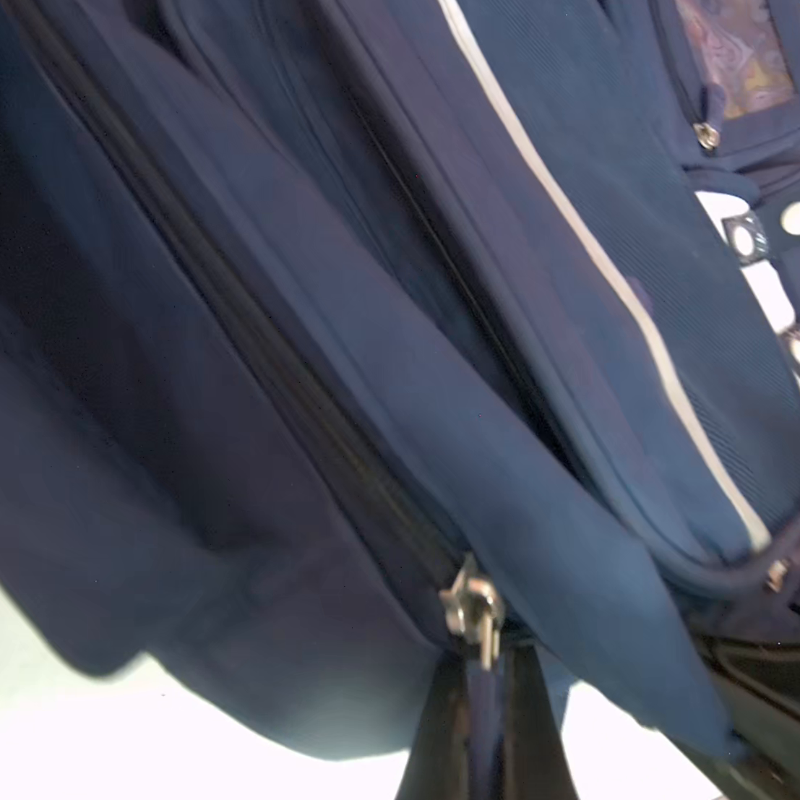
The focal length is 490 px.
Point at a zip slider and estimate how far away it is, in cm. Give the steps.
Position in the image: (475, 609)
Endpoints: (450, 632), (500, 597)
Size in pixels = √((500 - 450)² + (632 - 597)²) = 61 px
Physical size ≈ 1.1 cm
Distance = focal length · physical size / size in pixels = 490 · 1.1 / 61 = 8.8 cm
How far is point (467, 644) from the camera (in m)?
0.086
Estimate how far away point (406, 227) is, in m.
0.104
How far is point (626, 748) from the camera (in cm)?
24.2
